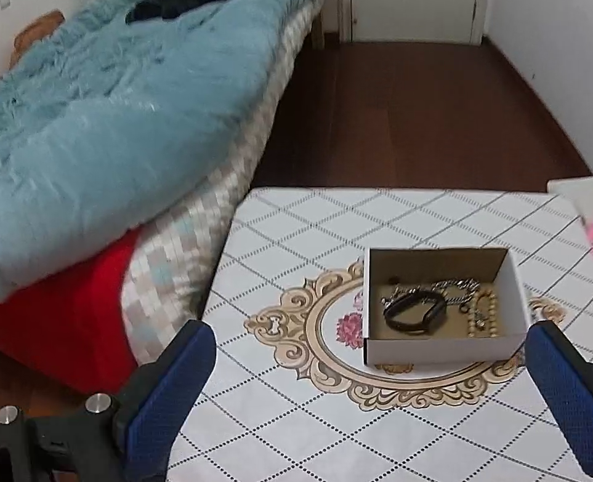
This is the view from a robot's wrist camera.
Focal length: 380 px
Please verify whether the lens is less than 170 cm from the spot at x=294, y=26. yes
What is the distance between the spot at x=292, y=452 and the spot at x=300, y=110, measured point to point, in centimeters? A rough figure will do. 146 cm
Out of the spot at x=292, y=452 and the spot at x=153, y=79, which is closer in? the spot at x=292, y=452
